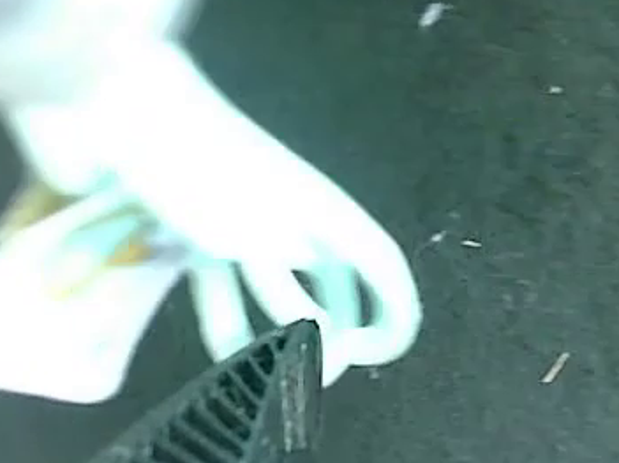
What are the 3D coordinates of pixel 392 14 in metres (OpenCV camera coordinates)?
(0.021, -0.055, 0.202)

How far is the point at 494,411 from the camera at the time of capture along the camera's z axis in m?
0.184

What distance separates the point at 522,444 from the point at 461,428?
0.048 ft

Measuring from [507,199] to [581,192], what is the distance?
0.018 meters

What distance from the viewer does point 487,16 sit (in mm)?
198

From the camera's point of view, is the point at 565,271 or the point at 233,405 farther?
the point at 565,271

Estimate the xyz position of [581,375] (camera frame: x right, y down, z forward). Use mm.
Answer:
(63, 34, 182)

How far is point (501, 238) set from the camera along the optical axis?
18.9 centimetres

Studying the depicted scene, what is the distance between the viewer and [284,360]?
12.7 centimetres

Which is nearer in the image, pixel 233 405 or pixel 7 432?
pixel 233 405

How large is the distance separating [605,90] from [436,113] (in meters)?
0.042

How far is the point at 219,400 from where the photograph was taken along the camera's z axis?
4.56 inches

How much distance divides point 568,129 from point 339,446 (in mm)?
95

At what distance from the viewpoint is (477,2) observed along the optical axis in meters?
0.198

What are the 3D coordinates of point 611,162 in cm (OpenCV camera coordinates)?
(7.3, -1.7, 18.7)

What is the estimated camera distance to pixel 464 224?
0.191 meters

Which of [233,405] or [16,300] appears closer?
[233,405]

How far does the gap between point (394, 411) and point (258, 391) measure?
0.075 meters

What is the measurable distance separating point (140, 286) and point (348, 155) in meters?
0.061

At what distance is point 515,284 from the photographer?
187 mm

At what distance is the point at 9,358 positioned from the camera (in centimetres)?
20.5
